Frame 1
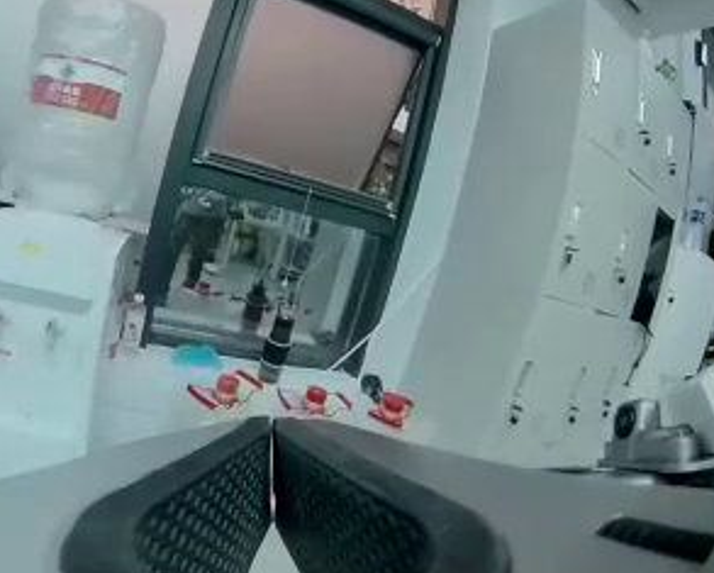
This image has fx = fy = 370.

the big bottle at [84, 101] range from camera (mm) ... 482
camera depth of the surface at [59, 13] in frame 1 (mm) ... 416
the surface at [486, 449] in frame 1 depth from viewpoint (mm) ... 1032
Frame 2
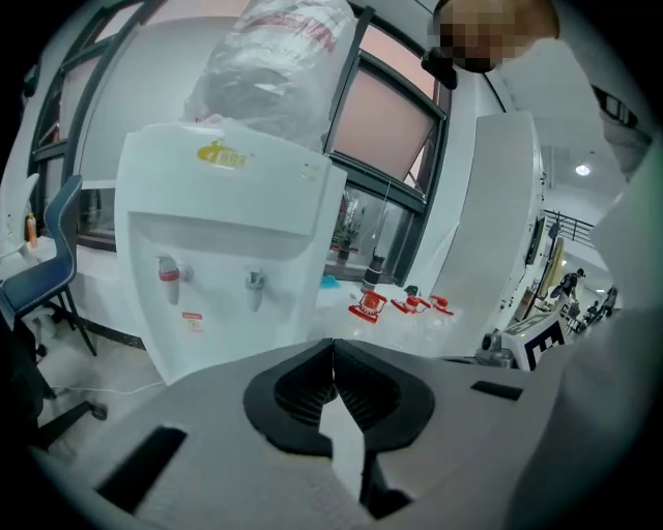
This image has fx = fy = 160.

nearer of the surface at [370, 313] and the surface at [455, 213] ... surface at [370, 313]
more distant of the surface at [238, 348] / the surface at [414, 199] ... surface at [414, 199]
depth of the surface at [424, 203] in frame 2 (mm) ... 1059
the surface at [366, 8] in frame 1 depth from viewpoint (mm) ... 1236
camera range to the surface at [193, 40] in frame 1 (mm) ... 1035
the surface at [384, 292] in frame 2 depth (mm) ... 1047
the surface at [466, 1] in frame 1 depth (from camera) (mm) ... 1350
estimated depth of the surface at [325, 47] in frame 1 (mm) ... 1294
